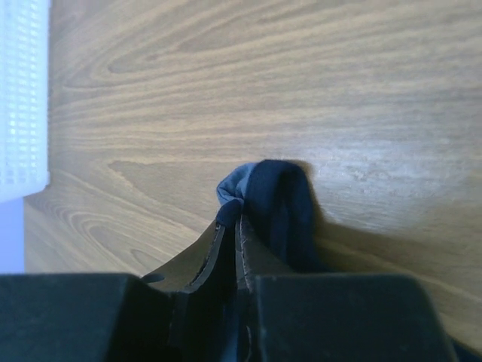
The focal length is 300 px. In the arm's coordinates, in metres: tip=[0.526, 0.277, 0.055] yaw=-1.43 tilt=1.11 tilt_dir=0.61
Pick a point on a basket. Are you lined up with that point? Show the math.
Basket: pixel (22, 90)
Where the gripper would land, going straight down: (257, 219)
Offset right in the picture: about -0.353 m
Offset up in the picture: about 0.152 m
Picture right, in the arm's axes = (cos(yaw), sin(yaw)) = (cos(-1.43), sin(-1.43)) = (0.140, -0.990)
Picture up, in the arm's axes = (-sin(yaw), cos(yaw)) = (0.990, 0.140)
Move = offset right * picture right + offset up * picture up = -0.353 * (0.140, -0.990) + 0.152 * (0.990, 0.140) = (0.101, 0.371) m
Target = tip + move = (0.526, 0.277) + (0.101, 0.371) = (0.627, 0.648) m
Length of the move = sqrt(0.101^2 + 0.371^2) = 0.385 m
Lined up (within 0.02 m)? 0.385 >= 0.02, so no
